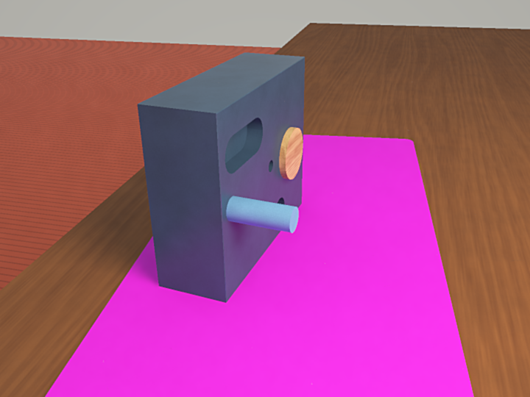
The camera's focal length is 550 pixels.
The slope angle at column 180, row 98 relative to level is 0°.
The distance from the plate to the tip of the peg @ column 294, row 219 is 52mm.
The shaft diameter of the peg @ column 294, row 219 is 20mm.
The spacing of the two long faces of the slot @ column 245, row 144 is 31mm.
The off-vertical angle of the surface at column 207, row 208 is 0°.
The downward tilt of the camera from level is 26°.
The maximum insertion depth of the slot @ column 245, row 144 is 15mm.
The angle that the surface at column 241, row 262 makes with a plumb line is 0°.
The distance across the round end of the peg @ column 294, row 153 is 51mm.
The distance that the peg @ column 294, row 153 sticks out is 6mm.
